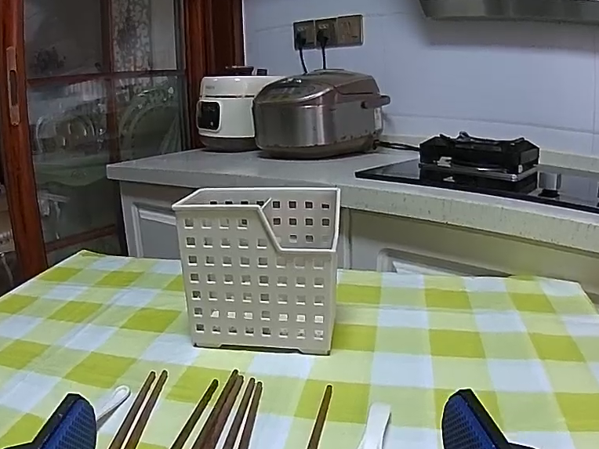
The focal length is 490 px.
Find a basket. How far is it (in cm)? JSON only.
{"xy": [255, 251], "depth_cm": 43.9}
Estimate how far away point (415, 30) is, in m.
1.194
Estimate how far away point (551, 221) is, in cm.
58.3
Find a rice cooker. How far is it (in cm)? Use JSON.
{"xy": [225, 106], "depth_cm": 130.9}
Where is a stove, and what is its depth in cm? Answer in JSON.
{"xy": [460, 162], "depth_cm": 88.8}
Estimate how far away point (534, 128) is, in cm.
106.6
